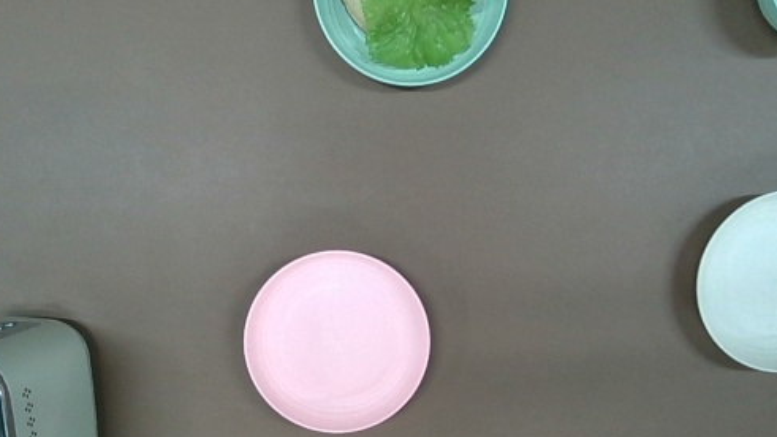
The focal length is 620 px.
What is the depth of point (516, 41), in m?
0.649
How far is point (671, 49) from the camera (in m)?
0.651
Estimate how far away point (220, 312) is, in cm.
68.1
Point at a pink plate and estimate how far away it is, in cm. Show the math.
Position in the image: (337, 341)
Edge pixels: (272, 277), (400, 405)
Apparent span = √((400 - 272)² + (405 - 277)²) = 181 px
True span ≈ 19.8 cm
Depth = focal length · true span / apparent span = 620 · 19.8 / 181 = 67.8 cm
